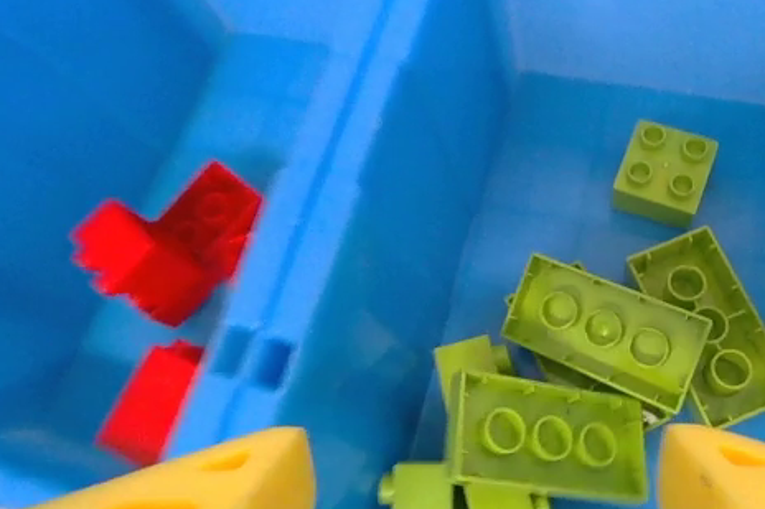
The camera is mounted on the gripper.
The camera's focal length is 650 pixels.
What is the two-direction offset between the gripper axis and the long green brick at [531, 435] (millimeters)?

The in-plane displacement from the gripper axis to the long green brick at [531, 435] amounts to 16 mm right and 73 mm down.

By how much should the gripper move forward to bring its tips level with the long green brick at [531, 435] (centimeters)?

The forward offset of the long green brick at [531, 435] from the gripper's fingertips along the gripper's pointing direction is 7.8 cm.

